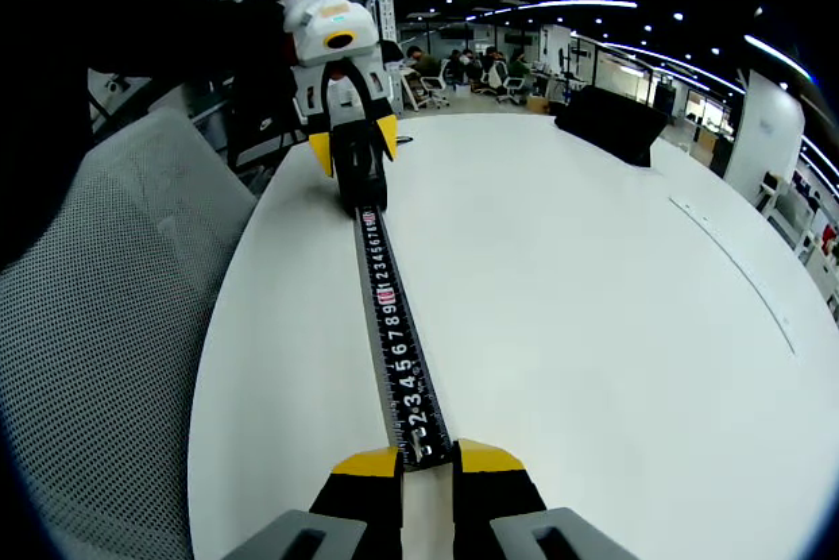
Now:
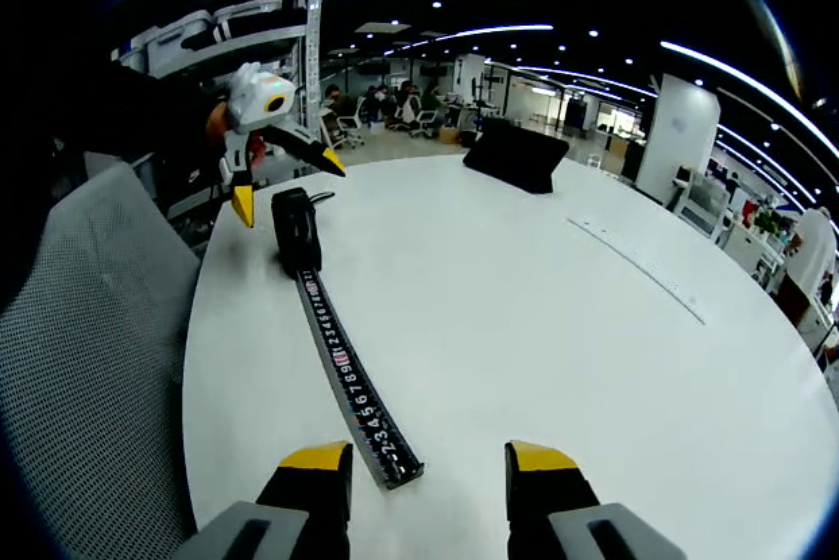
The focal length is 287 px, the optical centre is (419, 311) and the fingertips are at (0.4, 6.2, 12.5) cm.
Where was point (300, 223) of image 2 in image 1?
[360, 152]
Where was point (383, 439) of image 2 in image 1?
[414, 405]
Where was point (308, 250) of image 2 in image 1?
[370, 184]
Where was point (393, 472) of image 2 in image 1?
[414, 452]
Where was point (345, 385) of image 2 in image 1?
[384, 328]
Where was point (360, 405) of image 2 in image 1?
[396, 356]
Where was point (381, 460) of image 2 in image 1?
[404, 433]
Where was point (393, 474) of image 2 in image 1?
[413, 455]
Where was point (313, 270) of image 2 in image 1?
[376, 208]
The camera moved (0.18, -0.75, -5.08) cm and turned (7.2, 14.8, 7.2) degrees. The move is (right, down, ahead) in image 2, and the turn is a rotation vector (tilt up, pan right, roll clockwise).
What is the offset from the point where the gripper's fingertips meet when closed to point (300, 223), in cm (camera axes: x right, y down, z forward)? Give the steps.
Same point in image 1: (360, 152)
Lens distortion: too large to triangulate
Depth ≈ 26.8 cm
Right of the camera ≈ -12.4 cm
Down from the camera ≈ -9.1 cm
From the fingertips = (right, down, depth) - fingertips = (-12.4, -9.1, 26.8) - (0.4, 6.2, 12.5) = (-12.8, -15.3, 14.3) cm
Between the fingers? no
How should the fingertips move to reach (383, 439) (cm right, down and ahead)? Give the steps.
Same point in image 1: (414, 405)
Lens distortion: too large to triangulate
Depth ≈ 16.2 cm
Right of the camera ≈ -2.2 cm
Down from the camera ≈ 7.8 cm
From the fingertips = (right, down, depth) - fingertips = (-2.2, 7.8, 16.2) - (0.4, 6.2, 12.5) = (-2.6, 1.6, 3.7) cm
Between the fingers? no
